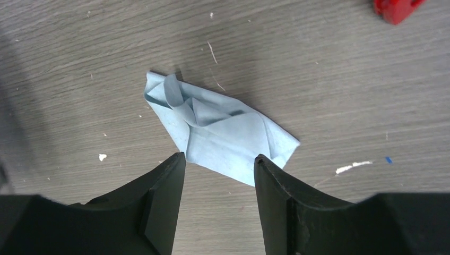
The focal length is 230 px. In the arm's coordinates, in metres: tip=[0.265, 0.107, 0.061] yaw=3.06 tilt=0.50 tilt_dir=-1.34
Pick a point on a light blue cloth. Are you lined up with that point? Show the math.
Light blue cloth: pixel (221, 132)
Going straight down, the gripper lands at: (226, 134)
Gap right in the image ≈ -0.004 m
Gap up in the image ≈ 0.002 m
Image right, in the arm's axes = (cos(yaw), sin(yaw)) = (cos(3.06), sin(3.06)) = (-0.997, 0.082)
Image up, in the arm's axes = (-sin(yaw), cos(yaw)) = (-0.082, -0.997)
Move = gap right · image right + gap up · image up = -0.004 · (-0.997, 0.082) + 0.002 · (-0.082, -0.997) = (0.004, -0.002) m
New position = tip + move = (0.265, 0.107) + (0.004, -0.002) = (0.269, 0.105) m
Length of the move = √(0.004² + (-0.002)²) = 0.004 m
Lined up (within 0.02 m)? 0.004 < 0.02, so yes
